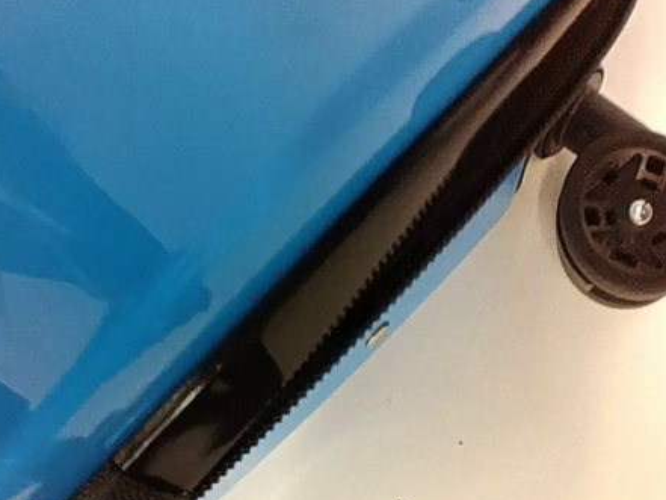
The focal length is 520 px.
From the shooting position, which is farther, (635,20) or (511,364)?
(635,20)

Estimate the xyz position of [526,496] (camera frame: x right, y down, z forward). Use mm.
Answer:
(71, 87, 165)

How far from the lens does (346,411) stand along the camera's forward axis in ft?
0.619

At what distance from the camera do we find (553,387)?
17.7cm

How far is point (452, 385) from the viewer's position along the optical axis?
18.5 centimetres

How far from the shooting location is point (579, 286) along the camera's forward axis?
0.187m

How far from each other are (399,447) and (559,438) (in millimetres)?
60

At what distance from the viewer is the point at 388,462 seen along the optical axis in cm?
17.9

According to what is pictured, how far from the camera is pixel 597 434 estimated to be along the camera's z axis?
6.58 inches

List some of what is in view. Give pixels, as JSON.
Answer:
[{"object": "wheel", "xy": [636, 218]}, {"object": "black zip band", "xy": [428, 248]}]

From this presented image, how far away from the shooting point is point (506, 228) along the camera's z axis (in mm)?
203

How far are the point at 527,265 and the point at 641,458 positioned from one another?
8.8 cm

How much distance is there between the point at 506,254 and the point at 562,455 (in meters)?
0.080

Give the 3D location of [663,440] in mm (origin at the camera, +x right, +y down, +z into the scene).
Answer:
(127, 69, 161)

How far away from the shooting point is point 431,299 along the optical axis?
0.198 m

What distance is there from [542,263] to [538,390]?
50 mm

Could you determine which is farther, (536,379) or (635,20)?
(635,20)
